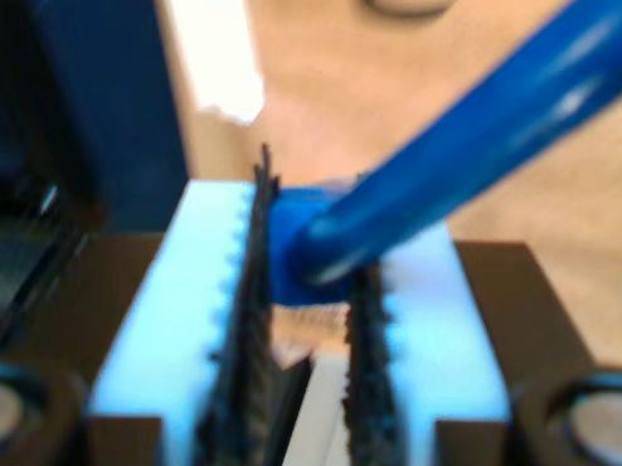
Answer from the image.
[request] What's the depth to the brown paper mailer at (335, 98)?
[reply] 18.6 inches
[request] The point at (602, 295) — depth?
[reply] 19.4 inches
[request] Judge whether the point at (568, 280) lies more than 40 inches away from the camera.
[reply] no
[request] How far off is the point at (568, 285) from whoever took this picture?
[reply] 19.5 inches
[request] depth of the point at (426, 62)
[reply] 17.2 inches
